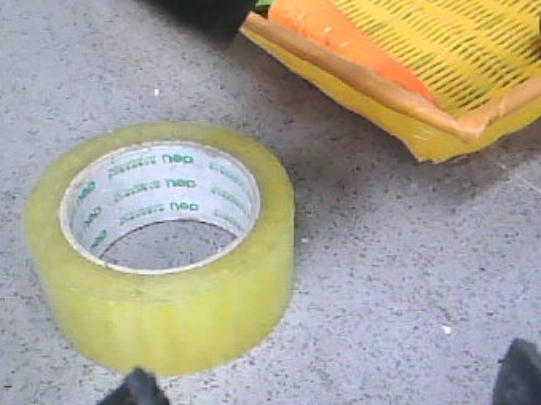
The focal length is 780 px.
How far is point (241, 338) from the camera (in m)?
0.330
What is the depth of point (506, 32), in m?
0.512
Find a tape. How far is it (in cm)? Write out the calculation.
Pixel: (174, 321)
Endpoints: (31, 248), (292, 248)
Size in the image = 292 - 31 = 261 px
Actual size ≈ 10.3 cm
Depth = focal length * actual size / size in the image = 780 * 10.3 / 261 = 30.8 cm
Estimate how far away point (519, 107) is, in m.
0.359
